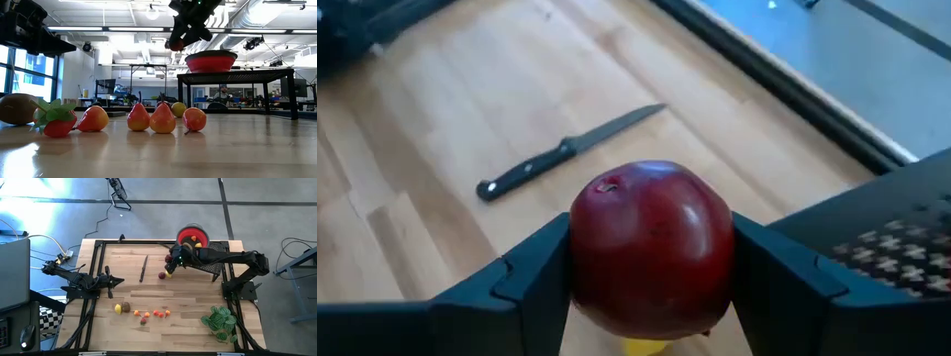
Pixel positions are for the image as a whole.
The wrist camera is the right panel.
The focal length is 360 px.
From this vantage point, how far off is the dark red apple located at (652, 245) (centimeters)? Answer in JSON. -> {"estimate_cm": 8}
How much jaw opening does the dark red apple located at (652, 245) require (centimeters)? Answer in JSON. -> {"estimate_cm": 4}
